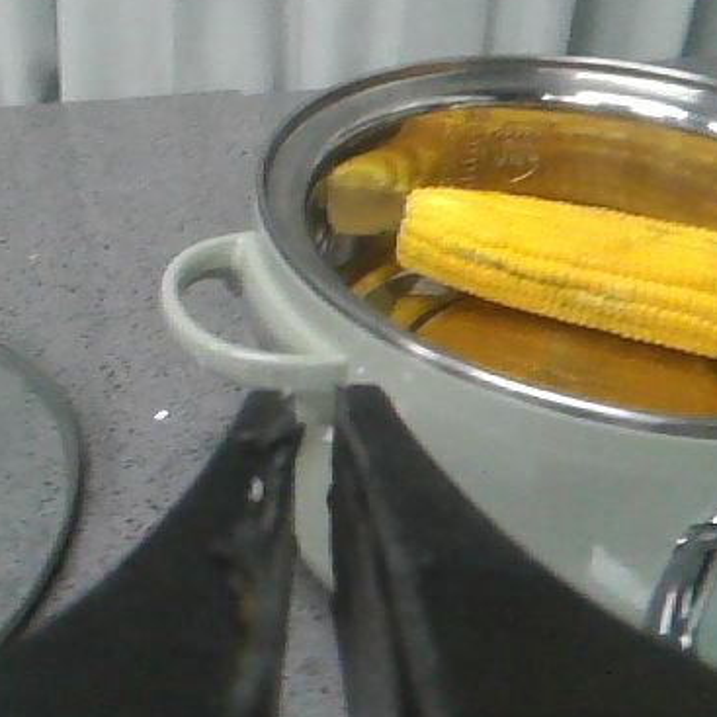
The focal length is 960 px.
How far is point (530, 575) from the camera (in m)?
0.071
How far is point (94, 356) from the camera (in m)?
0.454
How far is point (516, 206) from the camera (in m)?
0.392
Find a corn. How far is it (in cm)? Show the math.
Position in the image: (673, 286)
Endpoints: (588, 324), (611, 209)
Apparent size = sqrt((611 - 588)**2 + (324 - 209)**2) = 117 px
Physical size ~ 4.7 cm
Depth = focal length * physical size / apparent size = 960 * 4.7 / 117 = 38.6 cm
